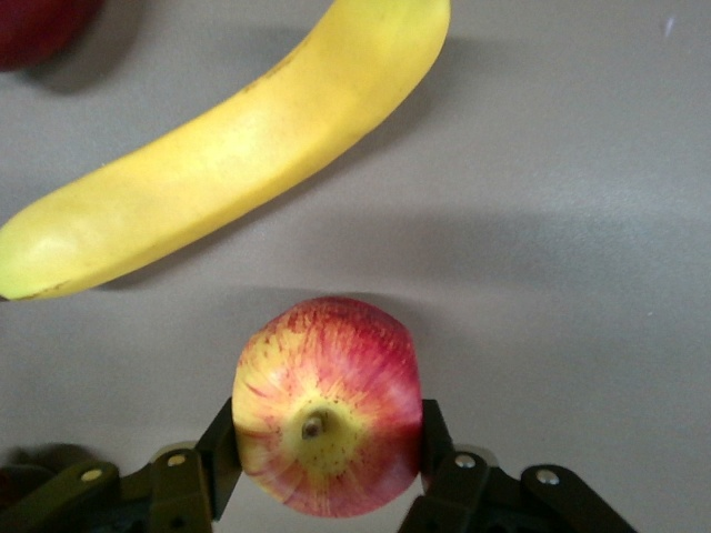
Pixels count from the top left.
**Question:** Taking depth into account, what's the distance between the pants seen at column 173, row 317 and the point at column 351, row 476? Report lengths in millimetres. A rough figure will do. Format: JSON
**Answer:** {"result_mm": null}

**Question:** What is the depth value of the apple seen at column 327, row 406? Report lengths in millimetres. A rough figure will do. Format: JSON
**Answer:** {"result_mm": 132}

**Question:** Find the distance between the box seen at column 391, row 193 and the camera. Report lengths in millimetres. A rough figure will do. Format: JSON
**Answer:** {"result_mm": null}

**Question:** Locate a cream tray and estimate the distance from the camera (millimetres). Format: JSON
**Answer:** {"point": null, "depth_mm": null}

**Question:** is the point at column 368, row 28 behind the point at column 692, row 76 depth-wise
Format: JSON
**Answer:** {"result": false}

